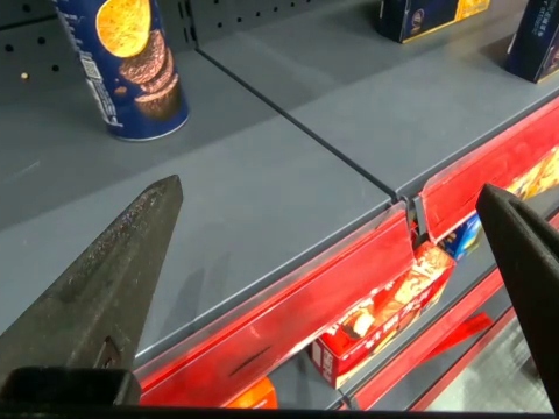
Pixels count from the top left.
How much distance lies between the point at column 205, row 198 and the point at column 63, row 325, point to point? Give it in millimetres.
177 millimeters
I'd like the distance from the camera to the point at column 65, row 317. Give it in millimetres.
77 millimeters
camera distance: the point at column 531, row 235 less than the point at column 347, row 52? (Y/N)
Y
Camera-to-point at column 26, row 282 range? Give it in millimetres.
211 millimeters
